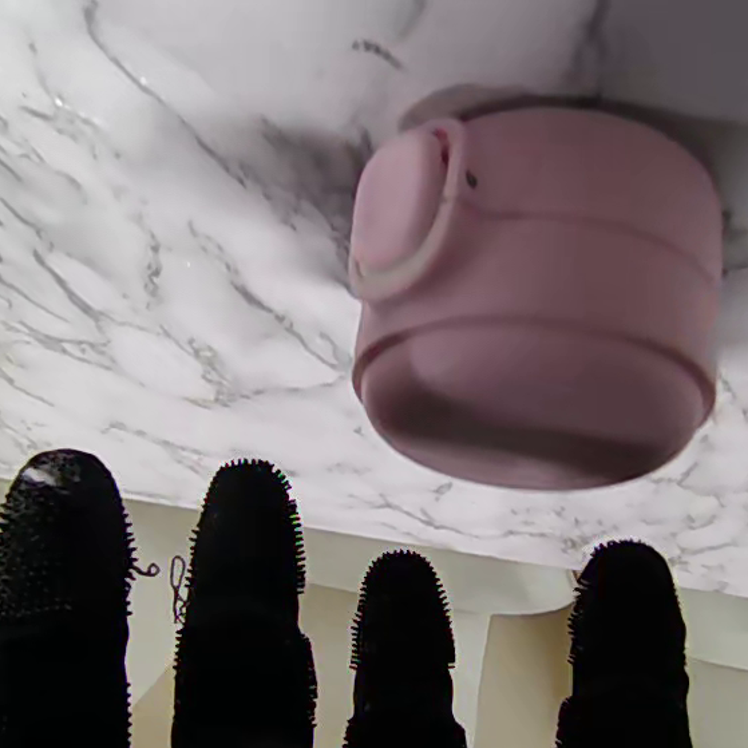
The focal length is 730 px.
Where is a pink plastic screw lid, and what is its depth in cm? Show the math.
Position in the image: (538, 213)
Endpoints: (535, 109), (535, 487)
Apparent span = 487 - 109 = 378 px
True span: about 6.0 cm
Depth = focal length * true span / apparent span = 730 * 6.0 / 378 = 11.6 cm
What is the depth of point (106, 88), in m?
0.126
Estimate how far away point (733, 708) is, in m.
0.557
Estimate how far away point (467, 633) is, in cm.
53.4
